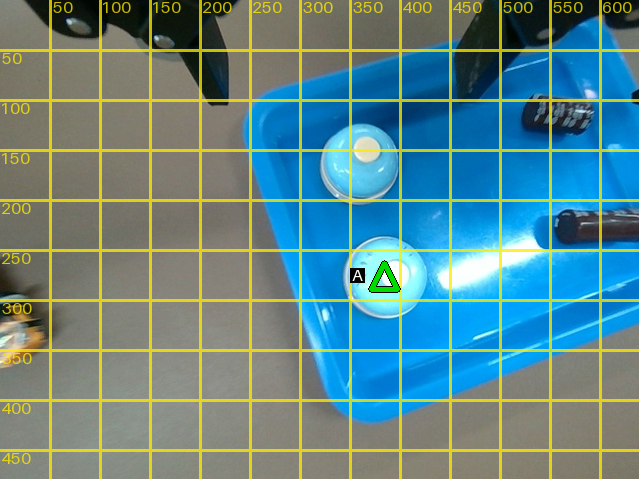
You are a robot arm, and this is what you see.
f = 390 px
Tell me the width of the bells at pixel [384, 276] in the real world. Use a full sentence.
The bells at pixel [384, 276] measures 2.3 inches across.
